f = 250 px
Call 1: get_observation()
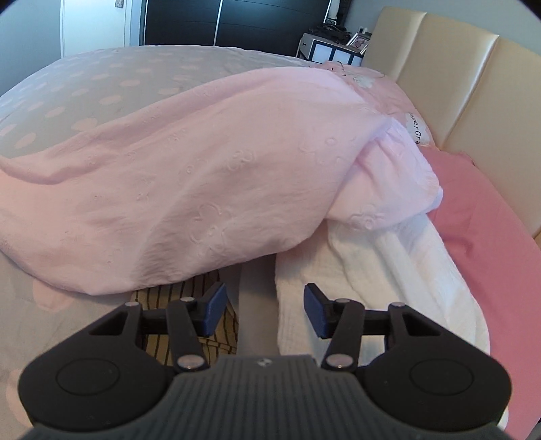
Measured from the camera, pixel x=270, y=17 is sixty-three inches away.
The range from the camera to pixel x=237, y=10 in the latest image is sixty inches.
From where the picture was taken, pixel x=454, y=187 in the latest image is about fifteen inches away.
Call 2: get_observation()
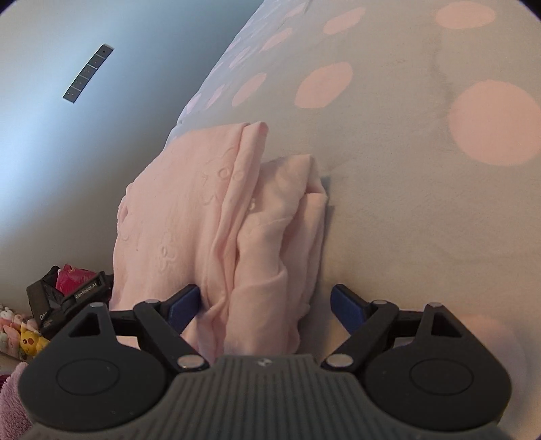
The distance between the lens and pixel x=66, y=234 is forty-two inches.
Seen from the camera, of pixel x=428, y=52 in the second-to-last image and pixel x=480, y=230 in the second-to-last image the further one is pixel x=428, y=52 in the second-to-last image.
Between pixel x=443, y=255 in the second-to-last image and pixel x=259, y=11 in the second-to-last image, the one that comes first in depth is pixel x=443, y=255 in the second-to-last image.
